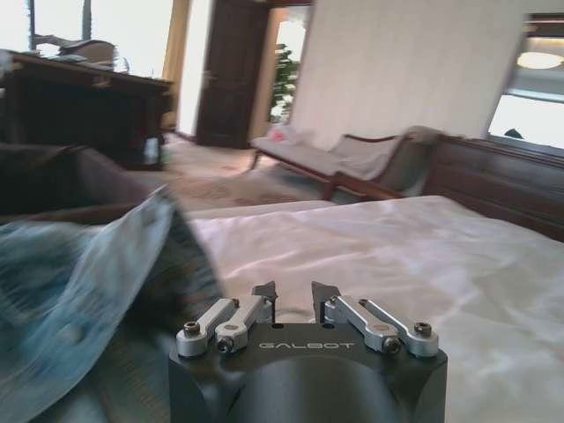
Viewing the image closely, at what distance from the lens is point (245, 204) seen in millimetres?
2784

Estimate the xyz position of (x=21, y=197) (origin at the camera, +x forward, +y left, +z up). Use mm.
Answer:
(801, 602, 38)

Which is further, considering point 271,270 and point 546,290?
point 546,290

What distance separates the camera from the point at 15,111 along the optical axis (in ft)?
7.661

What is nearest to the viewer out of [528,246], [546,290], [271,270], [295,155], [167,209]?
[167,209]

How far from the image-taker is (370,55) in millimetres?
3573

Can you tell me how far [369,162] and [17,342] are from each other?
2.966 m

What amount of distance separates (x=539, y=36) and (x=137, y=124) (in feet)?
11.003

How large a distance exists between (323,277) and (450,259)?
347 mm

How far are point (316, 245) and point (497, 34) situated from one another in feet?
10.231

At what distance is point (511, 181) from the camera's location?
95.63 inches

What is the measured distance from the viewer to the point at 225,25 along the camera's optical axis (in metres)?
4.259

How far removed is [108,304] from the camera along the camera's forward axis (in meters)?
0.301

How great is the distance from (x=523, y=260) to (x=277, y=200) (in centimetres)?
228.8

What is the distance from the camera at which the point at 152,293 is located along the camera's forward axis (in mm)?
345

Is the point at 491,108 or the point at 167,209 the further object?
the point at 491,108

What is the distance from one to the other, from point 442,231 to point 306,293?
654 mm

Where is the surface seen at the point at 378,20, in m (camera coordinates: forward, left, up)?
(3.483, -1.021, 1.970)

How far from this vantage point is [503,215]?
2.463 meters

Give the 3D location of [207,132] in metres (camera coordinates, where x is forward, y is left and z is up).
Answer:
(4.675, 0.959, 1.103)

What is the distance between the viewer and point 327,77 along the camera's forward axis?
395.9 cm

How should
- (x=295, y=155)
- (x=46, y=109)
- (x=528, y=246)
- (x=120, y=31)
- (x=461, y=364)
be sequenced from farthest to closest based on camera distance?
(x=120, y=31)
(x=295, y=155)
(x=46, y=109)
(x=528, y=246)
(x=461, y=364)

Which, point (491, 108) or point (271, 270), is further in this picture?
point (491, 108)
